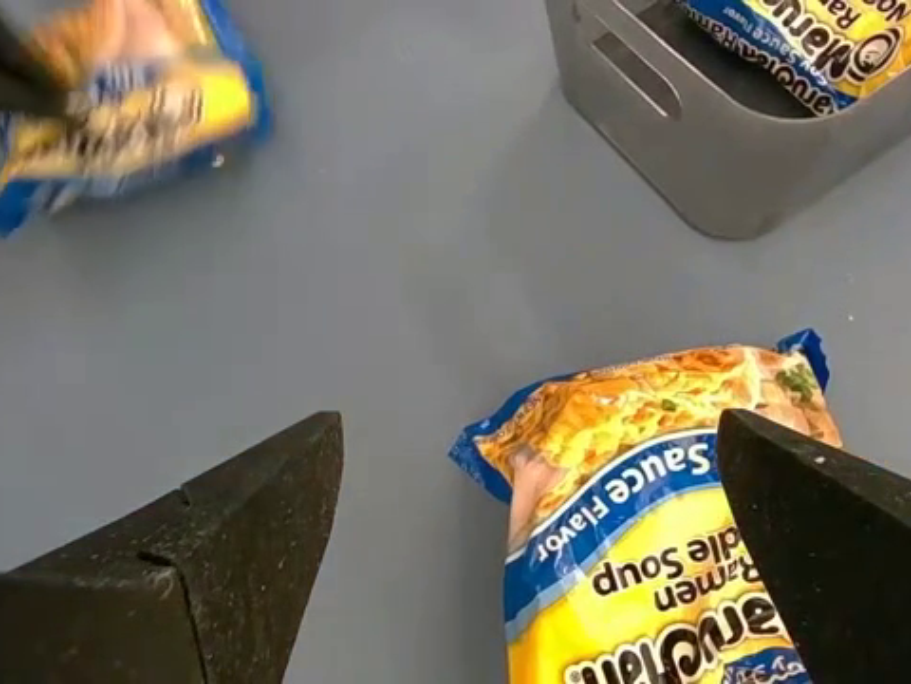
From the camera's view, which way should the blue-yellow packet at <834, 46> be slid if it is meant to get closer to the blue-and-yellow noodle packet at <634, 597> sideways: right or left?
left
With a horizontal ruler's zero at the left edge of the photo, which has the larger reading, the blue-yellow packet at <834, 46> or the blue-and-yellow noodle packet at <634, 597>?
the blue-yellow packet
Treating the picture as a map oriented with north at the top, which is further south: the blue-and-yellow noodle packet at <634, 597> or the blue-yellow packet at <834, 46>?
the blue-and-yellow noodle packet
